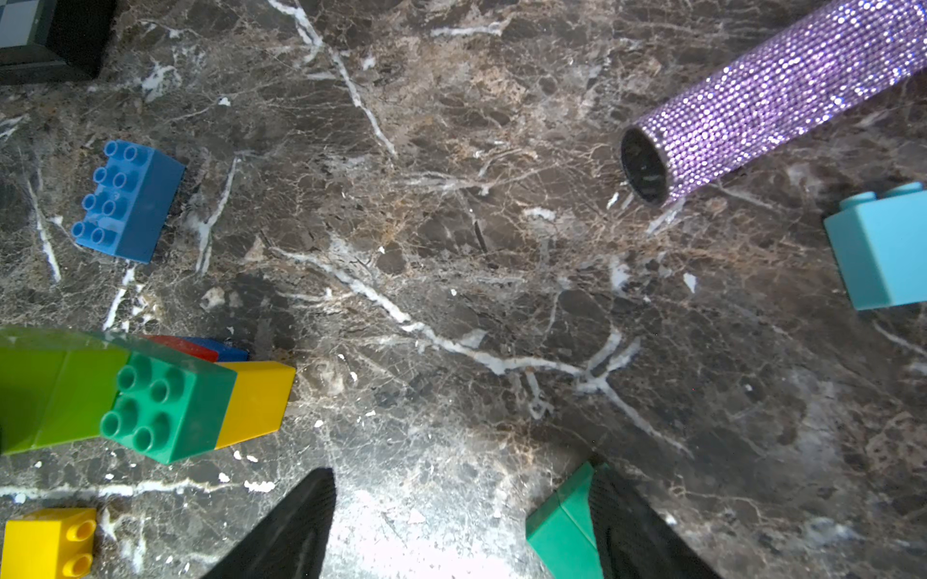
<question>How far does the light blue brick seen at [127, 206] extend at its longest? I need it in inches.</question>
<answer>approx. 2.5 inches</answer>
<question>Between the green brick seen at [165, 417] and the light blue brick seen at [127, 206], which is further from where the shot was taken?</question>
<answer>the light blue brick</answer>
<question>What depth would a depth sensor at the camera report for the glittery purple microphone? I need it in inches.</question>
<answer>approx. 4.9 inches</answer>
